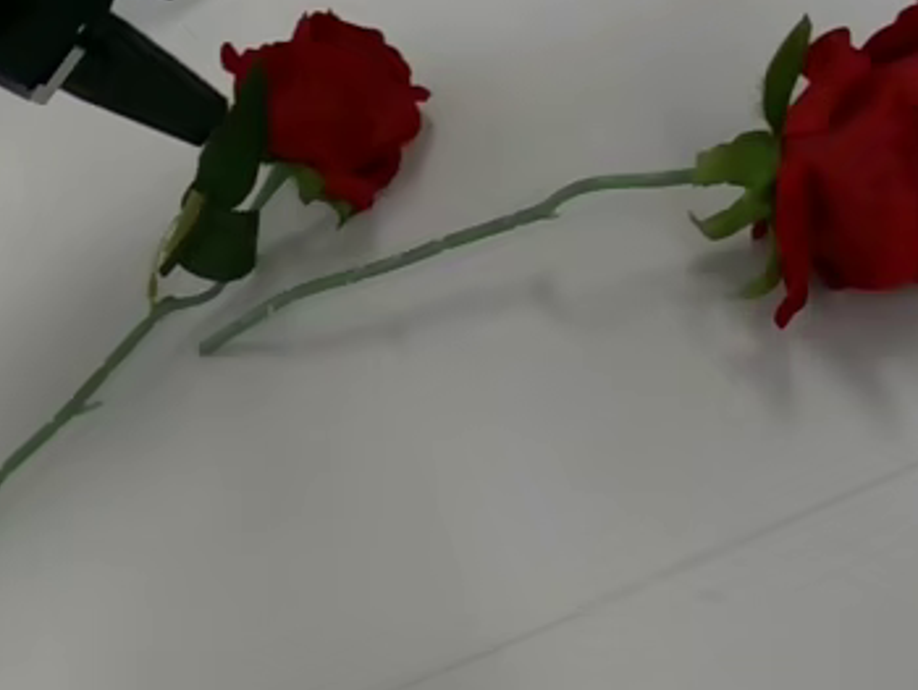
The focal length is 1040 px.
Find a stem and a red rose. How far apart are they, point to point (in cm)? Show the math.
Stem: at (552, 205), depth ≈ 36.9 cm
Red rose: at (334, 101), depth ≈ 40.7 cm
Difference across the image ≈ 9.3 cm
Depth difference = 40.7 − 36.9 = 3.8 cm
Distance = √(difference across the image² + depth difference²) = √(9.3² + 3.8²) = 10.0 cm
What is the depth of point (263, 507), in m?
0.393
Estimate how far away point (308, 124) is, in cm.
40.8
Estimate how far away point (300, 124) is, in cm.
40.8
